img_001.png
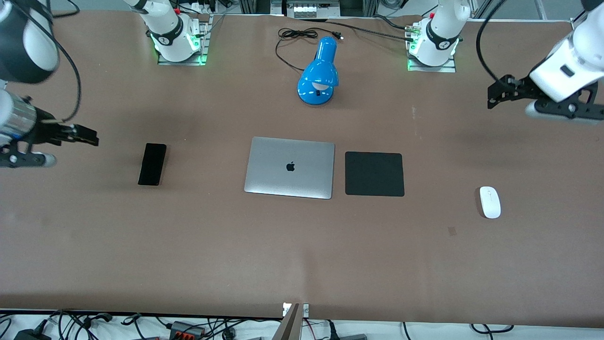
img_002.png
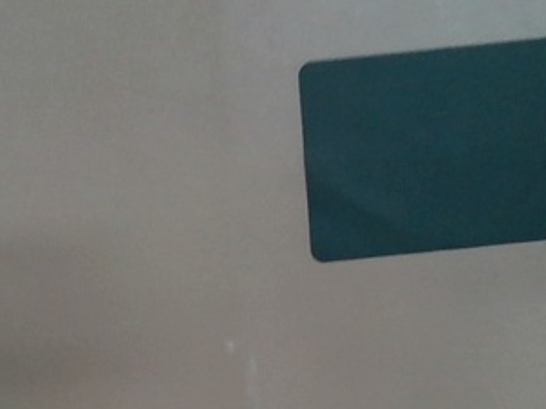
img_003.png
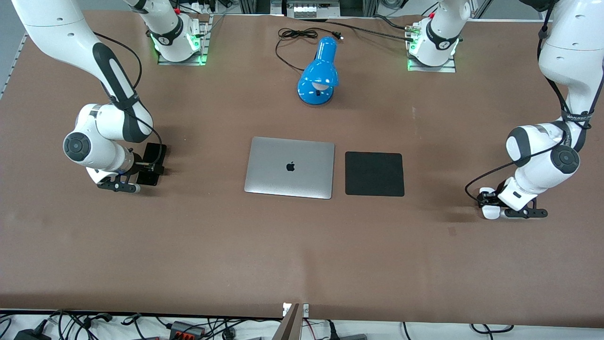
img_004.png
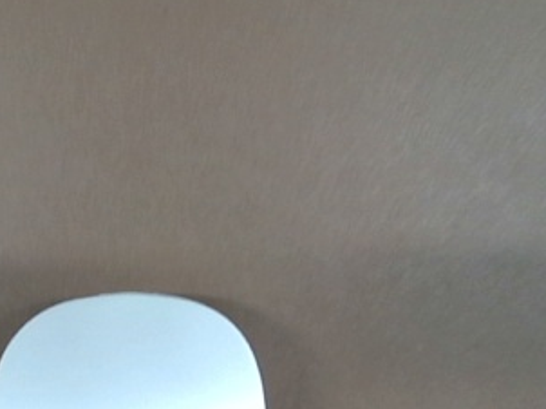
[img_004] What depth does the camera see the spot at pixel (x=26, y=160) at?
About 15.6 cm
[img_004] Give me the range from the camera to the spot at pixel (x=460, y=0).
About 16.9 cm
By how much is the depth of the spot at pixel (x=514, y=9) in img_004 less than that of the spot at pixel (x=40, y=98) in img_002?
37.2 cm
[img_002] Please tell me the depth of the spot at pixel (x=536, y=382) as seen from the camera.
About 63.4 cm
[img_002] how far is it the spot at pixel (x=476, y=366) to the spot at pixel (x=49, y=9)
About 46.2 cm
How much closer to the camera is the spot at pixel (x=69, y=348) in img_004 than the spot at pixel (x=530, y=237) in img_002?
47.1 cm
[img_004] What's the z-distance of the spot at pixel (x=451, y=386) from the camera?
About 16.4 cm
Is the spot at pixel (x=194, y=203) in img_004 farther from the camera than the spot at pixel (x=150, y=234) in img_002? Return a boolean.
False
